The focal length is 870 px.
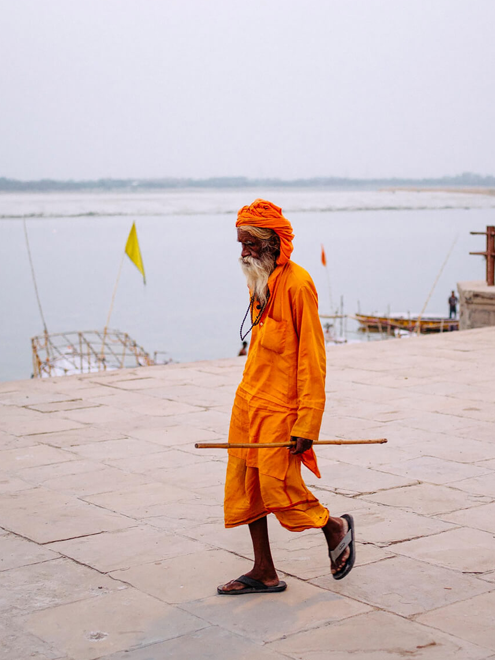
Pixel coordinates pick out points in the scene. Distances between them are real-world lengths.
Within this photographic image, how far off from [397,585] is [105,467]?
2.23 meters

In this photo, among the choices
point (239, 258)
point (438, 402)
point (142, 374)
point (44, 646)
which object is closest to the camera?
point (44, 646)

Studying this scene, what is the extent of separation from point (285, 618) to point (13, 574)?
3.80 feet

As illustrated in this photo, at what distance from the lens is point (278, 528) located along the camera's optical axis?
4.05 meters

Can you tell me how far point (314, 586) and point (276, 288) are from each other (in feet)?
3.77

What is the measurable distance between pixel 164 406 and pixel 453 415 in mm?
2183

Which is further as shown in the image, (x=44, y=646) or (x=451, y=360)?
(x=451, y=360)

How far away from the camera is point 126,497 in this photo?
178 inches

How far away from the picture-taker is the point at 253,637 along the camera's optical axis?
9.54ft

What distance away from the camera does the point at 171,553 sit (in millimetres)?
3711

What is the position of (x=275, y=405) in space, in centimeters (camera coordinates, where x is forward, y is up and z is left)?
(320, -28, -10)

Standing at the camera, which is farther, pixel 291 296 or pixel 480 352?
pixel 480 352

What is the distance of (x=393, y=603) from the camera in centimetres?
318

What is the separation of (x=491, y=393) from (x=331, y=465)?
251 centimetres

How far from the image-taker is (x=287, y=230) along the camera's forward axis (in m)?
3.30

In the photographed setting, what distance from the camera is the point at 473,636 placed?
289 centimetres

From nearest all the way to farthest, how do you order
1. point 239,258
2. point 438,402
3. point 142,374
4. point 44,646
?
point 44,646 → point 239,258 → point 438,402 → point 142,374

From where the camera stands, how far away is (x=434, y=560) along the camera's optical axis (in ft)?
11.8

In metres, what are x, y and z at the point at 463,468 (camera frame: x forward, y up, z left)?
(4.98, -0.79, -1.23)

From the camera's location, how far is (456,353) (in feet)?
30.1

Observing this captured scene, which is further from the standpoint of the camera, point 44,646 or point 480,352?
point 480,352

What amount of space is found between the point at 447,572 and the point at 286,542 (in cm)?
74

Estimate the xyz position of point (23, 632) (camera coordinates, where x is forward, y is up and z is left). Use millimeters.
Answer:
(2977, -1029, 760)
